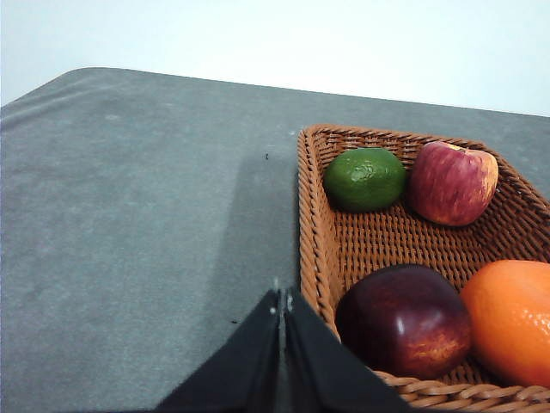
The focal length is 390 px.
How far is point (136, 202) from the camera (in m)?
0.363
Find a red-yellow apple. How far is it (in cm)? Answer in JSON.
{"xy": [452, 182], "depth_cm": 32.3}
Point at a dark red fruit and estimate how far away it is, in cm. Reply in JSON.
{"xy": [402, 320], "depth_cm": 19.1}
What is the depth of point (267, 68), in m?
0.695
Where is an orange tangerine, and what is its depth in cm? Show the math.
Position in the image: (511, 318)
Endpoints: (505, 260), (505, 378)
Span in the image = 378 − 260 = 118 px
Actual span ≈ 6.7 cm
Distance from the camera = focal length × actual span ÷ span in the image = 390 × 6.7 ÷ 118 = 22.1 cm
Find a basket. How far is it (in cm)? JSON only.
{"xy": [311, 241], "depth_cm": 23.6}
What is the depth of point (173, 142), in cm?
47.7
